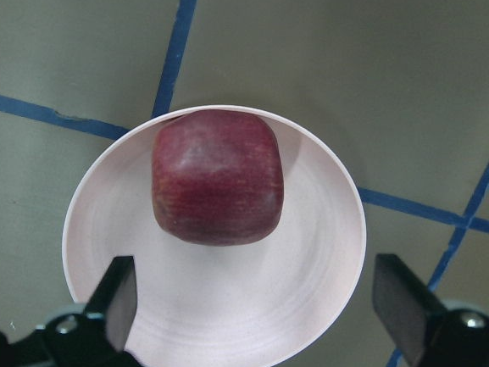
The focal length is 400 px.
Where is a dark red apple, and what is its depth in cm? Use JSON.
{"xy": [216, 165], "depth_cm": 18.7}
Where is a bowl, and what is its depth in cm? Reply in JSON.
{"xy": [224, 311], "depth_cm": 29.9}
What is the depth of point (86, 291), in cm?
26.5
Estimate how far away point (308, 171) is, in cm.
26.3
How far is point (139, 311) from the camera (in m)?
0.29
